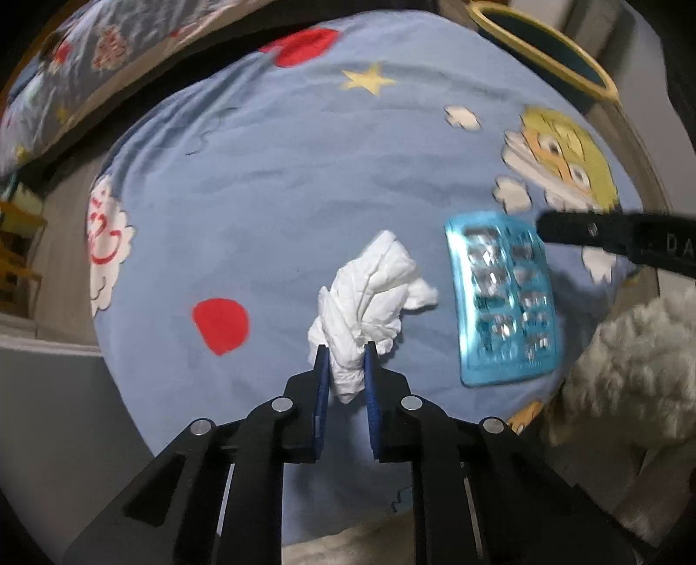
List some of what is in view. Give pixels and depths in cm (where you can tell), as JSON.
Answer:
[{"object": "crumpled white tissue", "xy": [370, 296], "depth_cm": 12.9}, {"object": "blue cartoon bed cover", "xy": [279, 183], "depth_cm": 16.5}, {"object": "blue blister pack", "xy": [505, 300], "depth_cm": 12.8}, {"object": "white fluffy rug", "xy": [631, 361]}]

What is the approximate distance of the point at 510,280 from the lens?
130 mm

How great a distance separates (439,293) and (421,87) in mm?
183

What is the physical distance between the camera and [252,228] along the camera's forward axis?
158mm

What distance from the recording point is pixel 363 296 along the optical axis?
0.420ft

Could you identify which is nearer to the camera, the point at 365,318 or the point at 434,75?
the point at 365,318

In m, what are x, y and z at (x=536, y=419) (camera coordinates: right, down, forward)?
(0.119, 0.084, 0.123)

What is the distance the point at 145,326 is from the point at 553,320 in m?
0.26

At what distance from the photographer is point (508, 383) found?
126mm

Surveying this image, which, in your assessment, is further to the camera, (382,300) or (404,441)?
(382,300)

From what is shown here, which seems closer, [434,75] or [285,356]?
[285,356]

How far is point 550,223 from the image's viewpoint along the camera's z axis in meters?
0.11

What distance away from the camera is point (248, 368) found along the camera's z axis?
0.14m

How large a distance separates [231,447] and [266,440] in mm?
14

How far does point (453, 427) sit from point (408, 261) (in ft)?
0.28

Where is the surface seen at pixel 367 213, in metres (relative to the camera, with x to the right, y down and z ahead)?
(0.011, -0.044, 0.156)

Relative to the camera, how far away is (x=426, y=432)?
0.06 meters

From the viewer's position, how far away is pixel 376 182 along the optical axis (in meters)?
0.16
